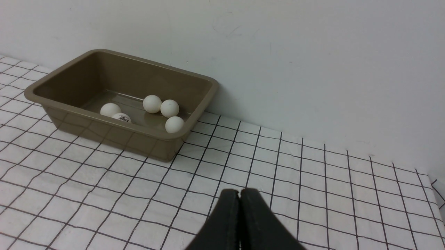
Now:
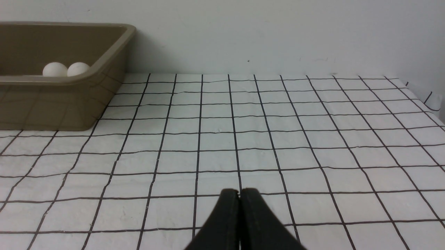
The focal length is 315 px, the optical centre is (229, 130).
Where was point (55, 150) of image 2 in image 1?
[144, 176]
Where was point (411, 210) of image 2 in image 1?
out of view
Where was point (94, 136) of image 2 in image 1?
[172, 169]
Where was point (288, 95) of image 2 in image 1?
[325, 168]
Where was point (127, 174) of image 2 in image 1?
[189, 211]
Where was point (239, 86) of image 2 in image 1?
[287, 148]
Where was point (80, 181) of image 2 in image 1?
[158, 208]
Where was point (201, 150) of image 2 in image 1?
hidden
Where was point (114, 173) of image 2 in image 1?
[181, 207]
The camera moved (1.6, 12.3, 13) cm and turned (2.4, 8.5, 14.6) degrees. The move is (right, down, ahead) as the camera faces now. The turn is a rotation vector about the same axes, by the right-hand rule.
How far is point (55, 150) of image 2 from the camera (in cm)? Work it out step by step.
Match in image 1: (144, 176)
Lens distortion: small
With the camera's turn undone = (144, 176) rotated by (-2.4, -8.5, -14.6) degrees = (108, 219)
Disparity in y = 219 - 150 = 69 px
Pixels from centre = 219 - 130 = 89 px
Depth = (focal length × move down - pixels from centre × move ahead) / disparity = (315 × 12.3 - 89 × 13) / 69 = (3874.5 - 1157) / 69 = 2717.5 / 69 = 39.4 cm
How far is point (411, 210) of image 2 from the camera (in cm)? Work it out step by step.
Match in image 1: out of view, so can't triangulate
Depth by eye ≈ 31.7 cm
